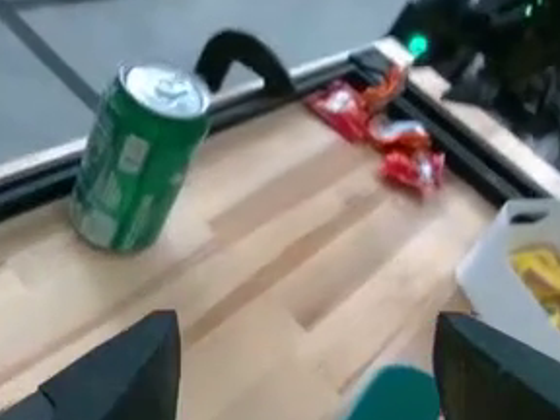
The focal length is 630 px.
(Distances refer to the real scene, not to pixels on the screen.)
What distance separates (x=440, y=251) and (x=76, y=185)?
0.340m

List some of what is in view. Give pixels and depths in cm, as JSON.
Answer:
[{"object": "green can", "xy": [140, 154], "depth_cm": 36.1}]

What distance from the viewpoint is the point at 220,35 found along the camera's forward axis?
24.59 inches

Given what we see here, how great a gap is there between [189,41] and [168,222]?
209.3 cm

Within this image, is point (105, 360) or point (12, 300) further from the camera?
point (12, 300)

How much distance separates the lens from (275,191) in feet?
1.796

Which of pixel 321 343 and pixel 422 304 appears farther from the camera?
pixel 422 304

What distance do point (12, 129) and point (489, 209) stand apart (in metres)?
1.401

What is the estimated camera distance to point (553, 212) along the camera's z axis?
0.595 metres

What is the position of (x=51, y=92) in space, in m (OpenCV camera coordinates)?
(-0.687, -0.352, 1.875)

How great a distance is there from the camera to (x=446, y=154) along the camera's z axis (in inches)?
27.93

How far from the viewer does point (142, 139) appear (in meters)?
0.355

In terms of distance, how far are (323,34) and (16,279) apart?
278.2cm

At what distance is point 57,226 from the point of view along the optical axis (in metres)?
0.418

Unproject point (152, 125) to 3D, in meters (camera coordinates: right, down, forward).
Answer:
(-0.071, -0.047, 0.351)

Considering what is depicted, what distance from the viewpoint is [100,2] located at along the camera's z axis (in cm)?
234.5

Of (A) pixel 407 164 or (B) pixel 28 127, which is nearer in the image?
(A) pixel 407 164

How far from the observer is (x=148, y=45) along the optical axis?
2289 mm
